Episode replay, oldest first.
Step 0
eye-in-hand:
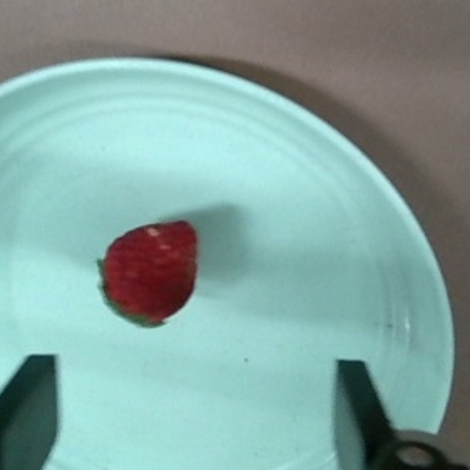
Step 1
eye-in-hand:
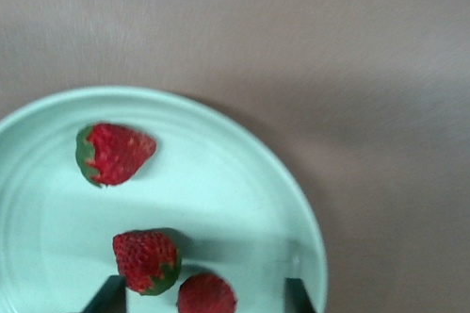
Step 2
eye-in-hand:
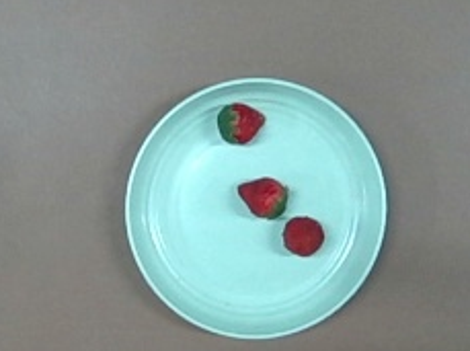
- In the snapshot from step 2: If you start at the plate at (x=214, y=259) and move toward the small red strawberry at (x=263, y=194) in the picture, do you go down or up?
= up
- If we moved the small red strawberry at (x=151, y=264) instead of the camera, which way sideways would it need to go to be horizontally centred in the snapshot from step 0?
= right
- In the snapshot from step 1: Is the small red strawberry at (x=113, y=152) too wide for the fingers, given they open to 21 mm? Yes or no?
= Yes.
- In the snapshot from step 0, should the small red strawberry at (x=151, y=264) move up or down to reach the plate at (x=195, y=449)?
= down
